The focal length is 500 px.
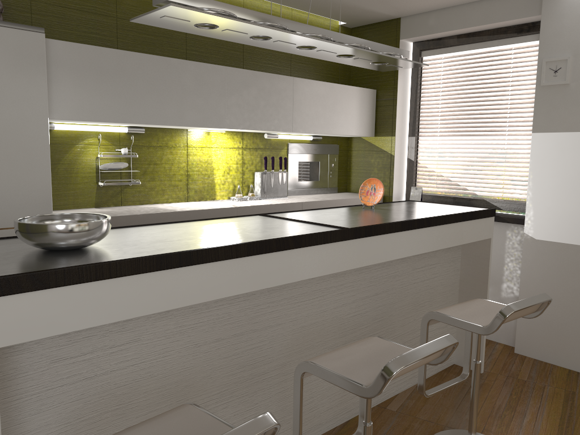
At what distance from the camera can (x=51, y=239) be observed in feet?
5.32

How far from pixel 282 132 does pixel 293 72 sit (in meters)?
0.63

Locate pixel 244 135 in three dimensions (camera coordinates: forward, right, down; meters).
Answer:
(4.11, -0.37, -0.67)

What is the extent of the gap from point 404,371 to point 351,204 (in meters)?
2.81

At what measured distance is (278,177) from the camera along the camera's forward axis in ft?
13.8

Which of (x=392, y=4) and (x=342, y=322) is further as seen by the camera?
(x=392, y=4)

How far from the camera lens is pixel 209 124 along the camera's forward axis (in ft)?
11.4

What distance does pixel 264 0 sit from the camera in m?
4.09

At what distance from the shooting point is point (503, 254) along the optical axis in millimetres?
3924

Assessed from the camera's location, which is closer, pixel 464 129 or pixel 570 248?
pixel 570 248

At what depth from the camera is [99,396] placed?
1.78m

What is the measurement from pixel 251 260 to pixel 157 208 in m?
1.62

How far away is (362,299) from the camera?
2.77 metres

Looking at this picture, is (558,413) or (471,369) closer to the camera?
(558,413)

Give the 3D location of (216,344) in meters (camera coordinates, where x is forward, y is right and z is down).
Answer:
(2.12, -0.31, 0.54)

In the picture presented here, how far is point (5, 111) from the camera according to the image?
8.20 feet

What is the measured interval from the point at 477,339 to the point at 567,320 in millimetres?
1514

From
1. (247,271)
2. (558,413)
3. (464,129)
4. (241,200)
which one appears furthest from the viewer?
(464,129)

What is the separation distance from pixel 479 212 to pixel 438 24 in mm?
1881

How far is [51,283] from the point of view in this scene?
4.69ft

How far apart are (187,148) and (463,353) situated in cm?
248

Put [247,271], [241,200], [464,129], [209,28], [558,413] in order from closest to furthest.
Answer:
[247,271] → [209,28] → [558,413] → [241,200] → [464,129]

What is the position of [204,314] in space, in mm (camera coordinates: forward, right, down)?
(2056, -351, 395)
